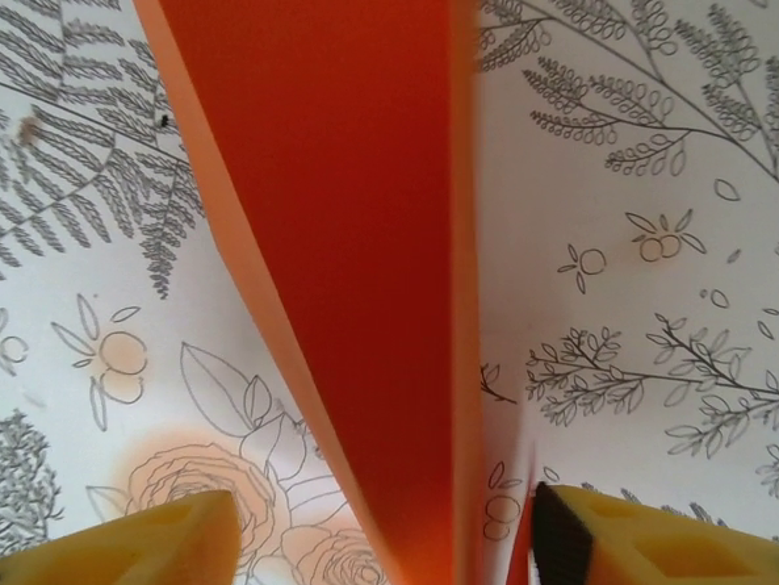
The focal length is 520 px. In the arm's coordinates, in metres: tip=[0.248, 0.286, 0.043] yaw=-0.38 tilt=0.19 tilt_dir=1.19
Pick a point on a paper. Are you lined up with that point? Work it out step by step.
Paper: pixel (639, 121)
Going straight down, the gripper lands at: (386, 435)
Offset right in the picture ~ 0.052 m
Offset up in the picture ~ 0.069 m
Picture right, in the arm's axes = (cos(yaw), sin(yaw)) = (cos(-0.38), sin(-0.38)) = (0.929, -0.371)
Picture up, in the arm's axes = (-sin(yaw), cos(yaw)) = (0.371, 0.929)
Move = offset right * picture right + offset up * picture up = 0.052 * (0.929, -0.371) + 0.069 * (0.371, 0.929) = (0.074, 0.045) m
Goal = tip + move = (0.248, 0.286) + (0.074, 0.045) = (0.322, 0.331) m
Length of the move = sqrt(0.074**2 + 0.045**2) = 0.087 m
Lined up (within 0.02 m)? 0.087 >= 0.02, so no
